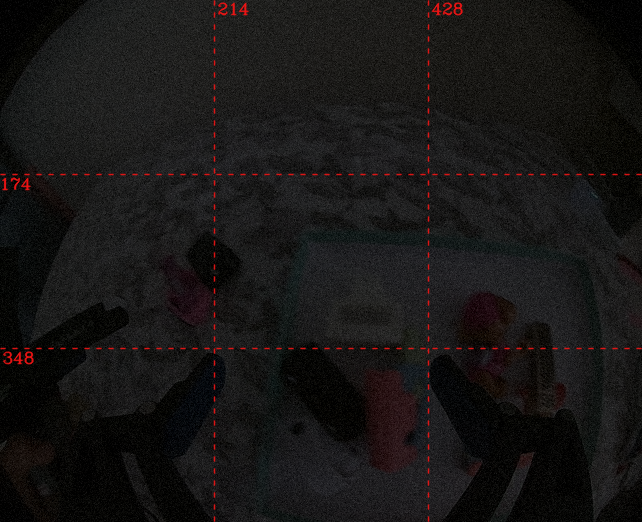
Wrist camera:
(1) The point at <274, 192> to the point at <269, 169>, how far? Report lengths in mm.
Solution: 48
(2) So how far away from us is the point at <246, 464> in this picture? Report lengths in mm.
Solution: 161
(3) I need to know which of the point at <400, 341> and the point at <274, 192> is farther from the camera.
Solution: point at <274, 192>
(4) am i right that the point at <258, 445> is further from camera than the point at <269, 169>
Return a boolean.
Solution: false
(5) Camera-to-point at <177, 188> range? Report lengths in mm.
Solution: 334
